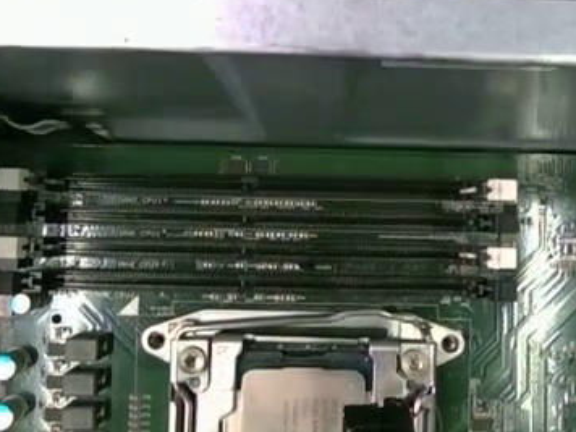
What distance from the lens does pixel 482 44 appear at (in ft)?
0.197

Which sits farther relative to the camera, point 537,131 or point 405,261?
point 405,261

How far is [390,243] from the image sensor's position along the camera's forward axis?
207 millimetres

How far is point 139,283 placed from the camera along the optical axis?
0.211 meters

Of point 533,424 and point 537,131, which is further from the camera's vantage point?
point 533,424

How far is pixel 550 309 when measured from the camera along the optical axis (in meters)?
0.207

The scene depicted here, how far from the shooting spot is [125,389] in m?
0.211

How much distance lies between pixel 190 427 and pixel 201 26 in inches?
6.64

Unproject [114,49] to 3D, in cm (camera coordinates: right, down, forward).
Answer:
(-1.6, -1.6, 6.2)

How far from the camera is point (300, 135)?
0.184m

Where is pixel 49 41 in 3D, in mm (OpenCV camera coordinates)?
(-22, -17, 61)

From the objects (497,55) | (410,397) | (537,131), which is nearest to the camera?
(497,55)

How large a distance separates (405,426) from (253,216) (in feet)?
0.289

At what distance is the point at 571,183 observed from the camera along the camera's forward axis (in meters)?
0.207

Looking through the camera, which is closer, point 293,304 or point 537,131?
point 537,131

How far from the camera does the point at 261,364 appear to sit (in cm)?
20.5

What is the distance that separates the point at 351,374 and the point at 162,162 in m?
0.090

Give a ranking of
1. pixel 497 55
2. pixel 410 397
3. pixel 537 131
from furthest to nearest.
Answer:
pixel 410 397
pixel 537 131
pixel 497 55

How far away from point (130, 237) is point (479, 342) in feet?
0.386

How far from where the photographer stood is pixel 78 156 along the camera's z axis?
21.1cm

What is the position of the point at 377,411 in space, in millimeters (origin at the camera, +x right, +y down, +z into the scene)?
(21, 45, 149)

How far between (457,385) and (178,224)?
104 millimetres

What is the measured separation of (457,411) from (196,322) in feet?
0.291
